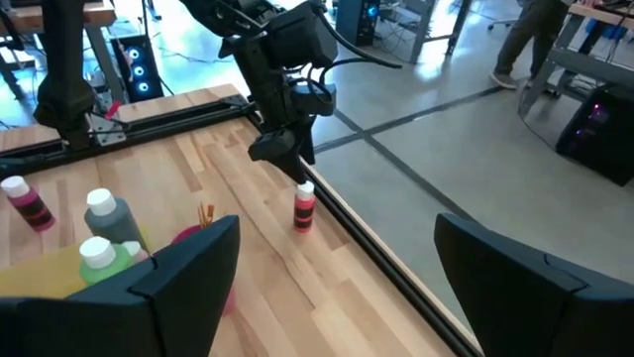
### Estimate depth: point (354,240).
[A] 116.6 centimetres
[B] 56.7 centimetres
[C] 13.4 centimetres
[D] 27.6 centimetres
[B]

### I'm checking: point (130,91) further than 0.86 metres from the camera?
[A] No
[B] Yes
[B]

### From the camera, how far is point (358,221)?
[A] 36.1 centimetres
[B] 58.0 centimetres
[B]

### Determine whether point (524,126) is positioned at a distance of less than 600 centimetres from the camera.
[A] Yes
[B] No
[A]

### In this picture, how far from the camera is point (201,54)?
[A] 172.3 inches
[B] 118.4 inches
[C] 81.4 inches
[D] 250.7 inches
[B]

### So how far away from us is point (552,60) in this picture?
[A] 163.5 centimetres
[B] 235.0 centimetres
[B]

